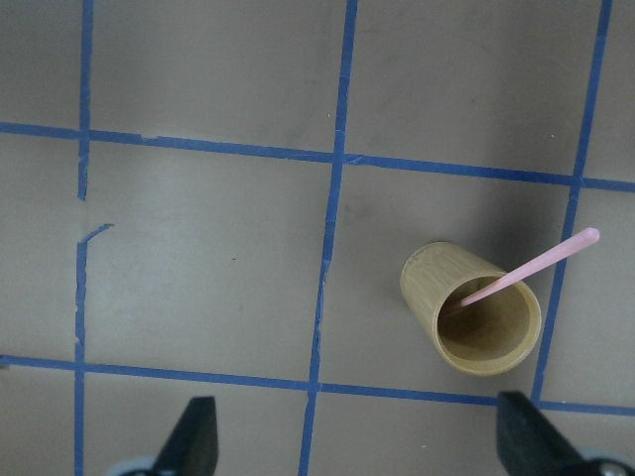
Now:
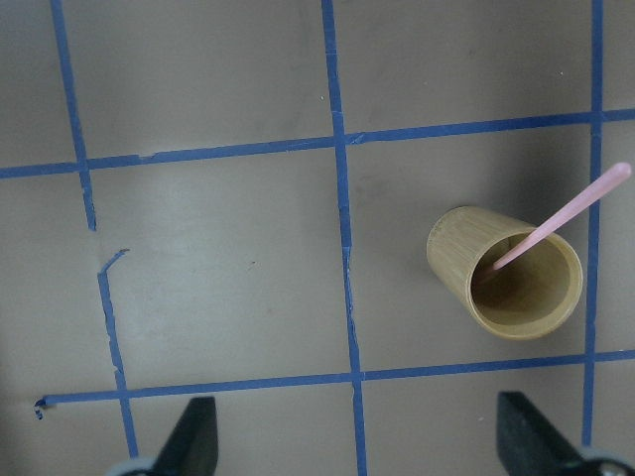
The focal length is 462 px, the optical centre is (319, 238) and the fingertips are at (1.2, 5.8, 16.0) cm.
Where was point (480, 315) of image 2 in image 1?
[442, 346]
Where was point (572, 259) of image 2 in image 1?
[534, 308]
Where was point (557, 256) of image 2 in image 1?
[520, 303]
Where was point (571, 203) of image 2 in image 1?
[541, 257]
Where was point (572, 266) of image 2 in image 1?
[533, 314]
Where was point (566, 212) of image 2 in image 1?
[535, 264]
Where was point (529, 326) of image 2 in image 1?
[484, 364]
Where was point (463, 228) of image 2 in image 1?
[439, 262]
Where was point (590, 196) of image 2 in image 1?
[559, 254]
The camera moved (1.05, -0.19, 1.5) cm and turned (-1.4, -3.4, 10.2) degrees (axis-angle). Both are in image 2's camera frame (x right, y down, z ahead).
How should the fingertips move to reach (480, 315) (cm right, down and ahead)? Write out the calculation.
In image 1: (442, 346)
Lens distortion: small
Without the rotation = (442, 346) rotated by (1.4, 3.4, -10.2) degrees = (488, 310)
Shift in x = 488 - 480 = 8 px, too small to triangulate
Depth ≈ 33.5 cm
Right of the camera = (x - centre x) · depth / focal length = (480 - 319) · 33.5 / 462 = 11.7 cm
Down from the camera = (y - centre y) · depth / focal length = (315 - 238) · 33.5 / 462 = 5.6 cm
From the fingertips = (right, down, depth) - fingertips = (11.7, 5.6, 33.5) - (1.2, 5.8, 16.0) = (10.5, -0.2, 17.5) cm
Between the fingers? no
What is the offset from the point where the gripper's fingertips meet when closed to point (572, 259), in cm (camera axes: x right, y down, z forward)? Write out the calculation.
In image 1: (534, 308)
Lens distortion: small
Without the rotation = (534, 308) rotated by (1.4, 3.4, -10.2) degrees = (576, 256)
Shift in x = 576 - 572 = 4 px, too small to triangulate
Depth ≈ 32.2 cm
Right of the camera = (x - centre x) · depth / focal length = (572 - 319) · 32.2 / 462 = 17.6 cm
Down from the camera = (y - centre y) · depth / focal length = (259 - 238) · 32.2 / 462 = 1.5 cm
From the fingertips = (right, down, depth) - fingertips = (17.6, 1.5, 32.2) - (1.2, 5.8, 16.0) = (16.4, -4.3, 16.2) cm
Between the fingers? no
